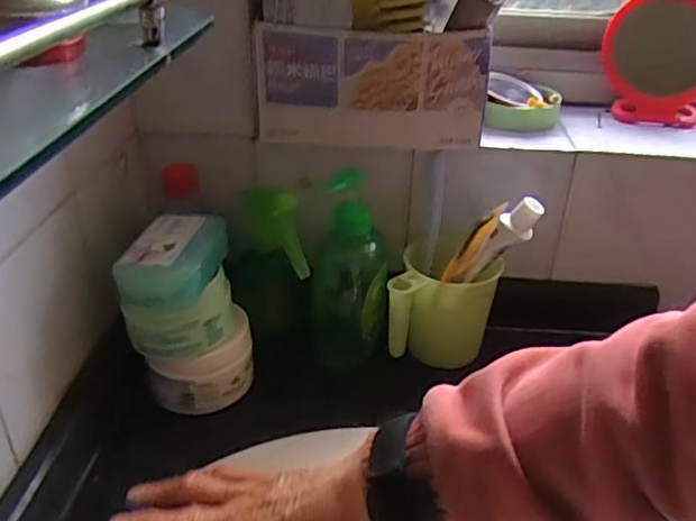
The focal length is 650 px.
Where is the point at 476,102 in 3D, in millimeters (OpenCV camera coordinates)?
(109, -134, 556)

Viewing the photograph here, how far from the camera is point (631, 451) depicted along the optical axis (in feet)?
0.936

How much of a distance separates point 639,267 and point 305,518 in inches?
17.13

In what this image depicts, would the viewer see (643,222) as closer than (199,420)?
No

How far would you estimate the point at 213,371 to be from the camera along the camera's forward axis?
53.7 cm

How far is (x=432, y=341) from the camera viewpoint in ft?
1.957

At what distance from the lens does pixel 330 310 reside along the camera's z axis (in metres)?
0.594

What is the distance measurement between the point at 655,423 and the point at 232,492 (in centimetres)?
25.1

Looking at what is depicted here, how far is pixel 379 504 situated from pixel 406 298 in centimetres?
22.8

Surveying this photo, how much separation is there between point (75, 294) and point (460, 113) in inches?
13.74

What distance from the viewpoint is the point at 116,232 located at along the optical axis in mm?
568

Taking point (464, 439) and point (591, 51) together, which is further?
point (591, 51)

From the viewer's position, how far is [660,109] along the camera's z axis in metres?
0.645

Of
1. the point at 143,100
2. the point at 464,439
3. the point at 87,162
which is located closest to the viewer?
the point at 464,439

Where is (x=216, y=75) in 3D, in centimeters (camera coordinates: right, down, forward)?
(-10.8, -15.2, 53.6)

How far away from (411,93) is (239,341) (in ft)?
0.833

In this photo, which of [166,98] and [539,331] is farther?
[539,331]

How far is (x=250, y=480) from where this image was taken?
41.4 cm

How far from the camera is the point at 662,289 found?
644mm

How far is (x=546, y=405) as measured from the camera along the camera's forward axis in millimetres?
315

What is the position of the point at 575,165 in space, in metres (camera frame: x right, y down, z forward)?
(0.205, -0.085, 0.588)

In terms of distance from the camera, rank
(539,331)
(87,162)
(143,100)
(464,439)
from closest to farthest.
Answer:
(464,439) < (87,162) < (143,100) < (539,331)

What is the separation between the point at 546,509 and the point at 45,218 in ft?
1.246
